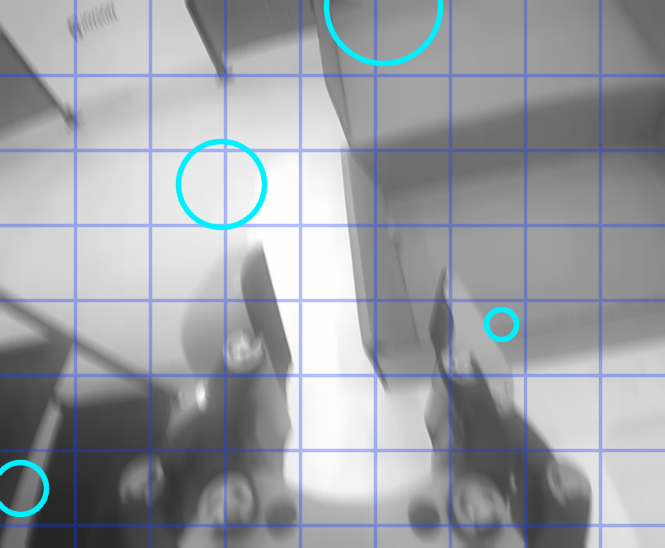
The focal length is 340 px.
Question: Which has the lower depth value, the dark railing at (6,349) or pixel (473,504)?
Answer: pixel (473,504)

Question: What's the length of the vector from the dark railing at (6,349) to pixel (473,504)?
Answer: approx. 1088 mm

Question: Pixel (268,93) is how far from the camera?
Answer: approx. 2446 mm

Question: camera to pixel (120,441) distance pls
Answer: approx. 1025 mm

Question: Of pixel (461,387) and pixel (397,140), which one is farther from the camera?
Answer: pixel (397,140)

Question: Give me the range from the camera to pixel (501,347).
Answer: approx. 196 mm

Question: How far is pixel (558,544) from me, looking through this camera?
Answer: approx. 58 mm

